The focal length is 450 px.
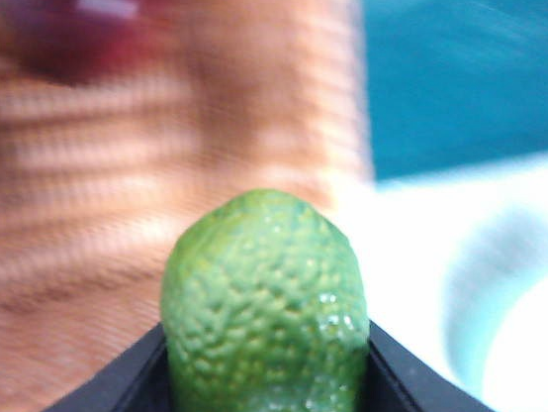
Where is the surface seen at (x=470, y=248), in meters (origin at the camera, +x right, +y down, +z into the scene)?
(0.128, 0.028, 0.295)

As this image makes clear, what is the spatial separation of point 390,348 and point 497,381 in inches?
10.57

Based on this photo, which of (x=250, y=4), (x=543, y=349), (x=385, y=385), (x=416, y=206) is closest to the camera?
(x=385, y=385)

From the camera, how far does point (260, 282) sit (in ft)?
0.277

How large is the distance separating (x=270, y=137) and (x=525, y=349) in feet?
0.829

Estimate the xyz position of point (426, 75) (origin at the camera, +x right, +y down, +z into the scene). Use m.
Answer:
(0.089, -0.076, 0.268)

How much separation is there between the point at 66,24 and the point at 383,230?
7.80 inches

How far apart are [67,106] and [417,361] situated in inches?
7.18

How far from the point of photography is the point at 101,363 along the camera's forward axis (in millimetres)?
204

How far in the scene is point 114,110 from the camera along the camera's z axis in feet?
0.688

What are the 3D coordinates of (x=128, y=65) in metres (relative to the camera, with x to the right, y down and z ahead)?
(-0.068, -0.065, 0.209)

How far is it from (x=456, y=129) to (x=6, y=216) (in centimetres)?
25.0

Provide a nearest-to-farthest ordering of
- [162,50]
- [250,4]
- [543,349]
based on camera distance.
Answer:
[250,4]
[162,50]
[543,349]

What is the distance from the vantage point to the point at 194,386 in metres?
0.087

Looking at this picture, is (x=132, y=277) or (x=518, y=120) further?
(x=518, y=120)

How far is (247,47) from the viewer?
0.643ft

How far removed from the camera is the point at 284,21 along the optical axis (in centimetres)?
18.2

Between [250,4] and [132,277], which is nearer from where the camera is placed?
[250,4]

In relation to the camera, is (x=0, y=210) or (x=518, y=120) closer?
(x=0, y=210)

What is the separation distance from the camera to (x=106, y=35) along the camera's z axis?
15.8cm

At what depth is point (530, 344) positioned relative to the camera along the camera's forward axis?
0.320m

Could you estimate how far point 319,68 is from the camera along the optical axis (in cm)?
18.1

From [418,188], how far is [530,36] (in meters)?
0.120
